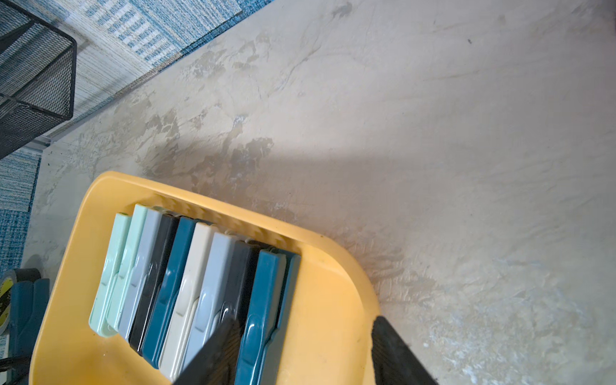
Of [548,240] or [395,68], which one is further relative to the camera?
[395,68]

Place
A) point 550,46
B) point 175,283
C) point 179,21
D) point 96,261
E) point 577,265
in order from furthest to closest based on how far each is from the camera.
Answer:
1. point 179,21
2. point 96,261
3. point 175,283
4. point 550,46
5. point 577,265

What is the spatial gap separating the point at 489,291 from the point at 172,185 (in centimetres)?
36.1

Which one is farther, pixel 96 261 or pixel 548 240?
pixel 96 261

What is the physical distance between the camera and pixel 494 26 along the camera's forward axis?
196mm

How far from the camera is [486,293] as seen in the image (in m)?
0.163

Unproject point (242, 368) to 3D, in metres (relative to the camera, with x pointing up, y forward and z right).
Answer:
(-0.131, 0.188, -0.053)

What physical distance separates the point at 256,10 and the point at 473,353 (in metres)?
0.424

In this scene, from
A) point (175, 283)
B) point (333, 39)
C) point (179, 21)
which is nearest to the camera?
point (175, 283)

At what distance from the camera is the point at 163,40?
388mm

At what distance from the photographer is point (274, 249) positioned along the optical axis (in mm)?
222

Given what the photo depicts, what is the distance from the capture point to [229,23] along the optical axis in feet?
1.184

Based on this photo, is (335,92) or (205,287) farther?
(335,92)

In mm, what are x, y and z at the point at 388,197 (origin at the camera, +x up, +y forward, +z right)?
(-4, 204, 68)

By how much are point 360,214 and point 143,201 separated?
0.265 metres

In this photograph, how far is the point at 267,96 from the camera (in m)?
0.286

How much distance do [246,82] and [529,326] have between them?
1.111 feet

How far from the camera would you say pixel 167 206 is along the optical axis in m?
0.292

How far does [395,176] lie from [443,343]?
0.119 meters

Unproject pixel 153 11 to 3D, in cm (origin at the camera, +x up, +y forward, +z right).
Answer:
(24.3, 34.9, -22.3)

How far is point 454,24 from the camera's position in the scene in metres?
0.209

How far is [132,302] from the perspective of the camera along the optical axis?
10.29 inches

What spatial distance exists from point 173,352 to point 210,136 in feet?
0.754
